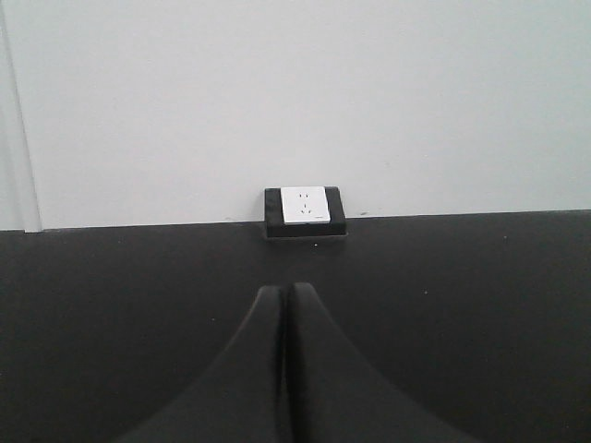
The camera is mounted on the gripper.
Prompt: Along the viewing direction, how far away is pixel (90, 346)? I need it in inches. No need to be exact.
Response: 21 inches

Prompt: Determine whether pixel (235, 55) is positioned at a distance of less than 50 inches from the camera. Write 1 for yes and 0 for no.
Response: 1

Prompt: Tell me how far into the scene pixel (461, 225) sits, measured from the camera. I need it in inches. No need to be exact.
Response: 35 inches

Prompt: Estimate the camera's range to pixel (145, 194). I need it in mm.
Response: 875 millimeters

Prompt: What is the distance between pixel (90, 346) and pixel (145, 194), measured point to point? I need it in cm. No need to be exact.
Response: 39 centimeters

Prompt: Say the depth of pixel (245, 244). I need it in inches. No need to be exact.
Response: 32 inches

